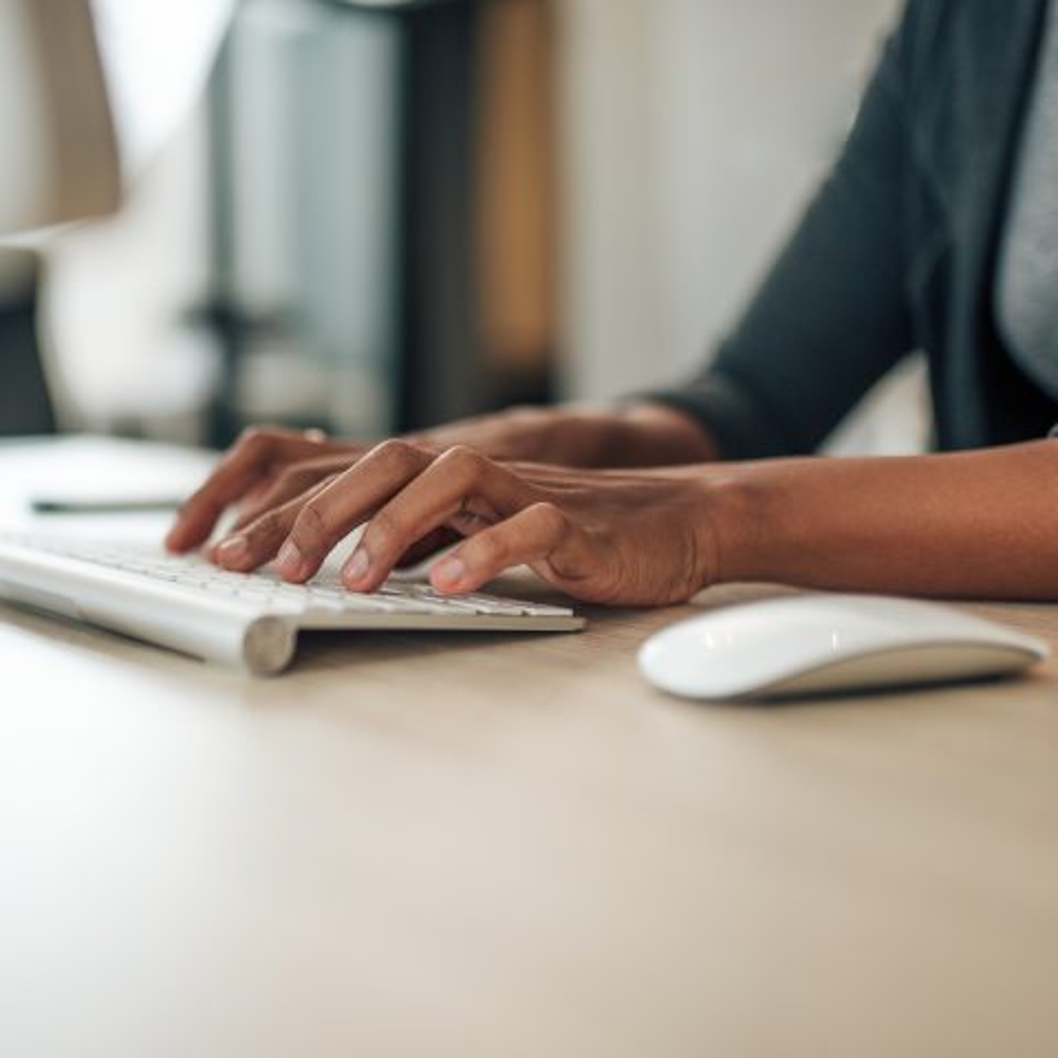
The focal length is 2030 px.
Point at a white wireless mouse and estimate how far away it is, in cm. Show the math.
Location: (829, 649)
Opposite edges: (640, 657), (1045, 644)
Size in the image = sqrt((1045 - 640)**2 + (657 - 644)**2) = 405 px
Physical size ~ 11.0 cm
Distance = focal length * physical size / size in the image = 2030 * 11.0 / 405 = 55.1 cm
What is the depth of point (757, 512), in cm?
68.9
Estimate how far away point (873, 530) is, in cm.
68.2
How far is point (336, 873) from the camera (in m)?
0.456
